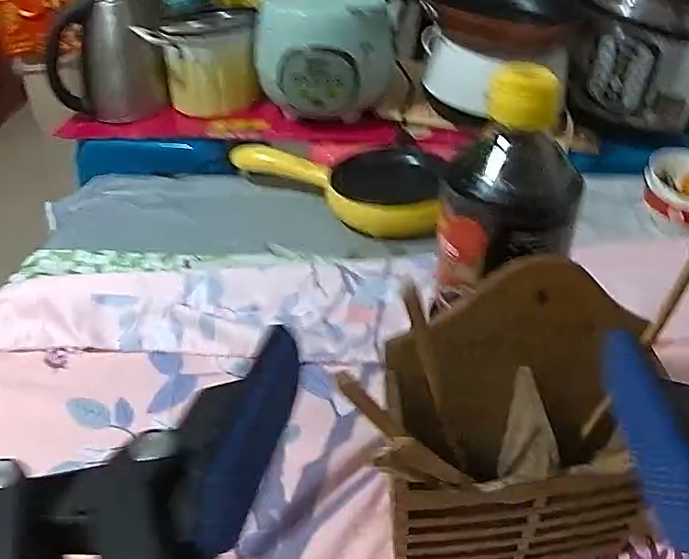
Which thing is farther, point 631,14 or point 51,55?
point 51,55

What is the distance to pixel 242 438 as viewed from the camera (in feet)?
0.339

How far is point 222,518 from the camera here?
90 millimetres

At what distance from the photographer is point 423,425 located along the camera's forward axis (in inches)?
11.46

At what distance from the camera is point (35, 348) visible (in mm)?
468

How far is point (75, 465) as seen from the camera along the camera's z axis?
37.3 cm

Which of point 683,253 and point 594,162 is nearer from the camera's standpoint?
point 683,253

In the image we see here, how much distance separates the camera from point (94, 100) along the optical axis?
0.854 m

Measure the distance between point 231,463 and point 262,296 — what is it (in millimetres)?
419

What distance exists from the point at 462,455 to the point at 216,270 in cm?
32.4

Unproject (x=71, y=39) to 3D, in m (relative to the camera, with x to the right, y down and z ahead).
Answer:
(-0.489, -0.379, 0.829)

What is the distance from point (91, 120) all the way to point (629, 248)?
0.843m

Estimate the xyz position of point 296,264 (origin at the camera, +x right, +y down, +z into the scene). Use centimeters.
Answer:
(-4.7, -1.4, 55.0)

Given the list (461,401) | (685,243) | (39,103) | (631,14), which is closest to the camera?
(461,401)

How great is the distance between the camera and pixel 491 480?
0.313 metres

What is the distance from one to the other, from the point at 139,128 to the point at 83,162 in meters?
0.116

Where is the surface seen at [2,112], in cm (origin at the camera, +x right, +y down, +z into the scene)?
(-135.0, -56.0, 182.2)

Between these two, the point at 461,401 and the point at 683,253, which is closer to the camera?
the point at 461,401

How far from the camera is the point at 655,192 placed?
0.573 metres

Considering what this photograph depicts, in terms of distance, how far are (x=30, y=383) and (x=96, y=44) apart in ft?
1.934

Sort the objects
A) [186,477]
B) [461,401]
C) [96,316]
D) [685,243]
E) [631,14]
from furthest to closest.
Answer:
[631,14] > [685,243] > [96,316] > [461,401] > [186,477]

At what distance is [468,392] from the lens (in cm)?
28.3

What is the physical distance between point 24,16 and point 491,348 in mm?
1910
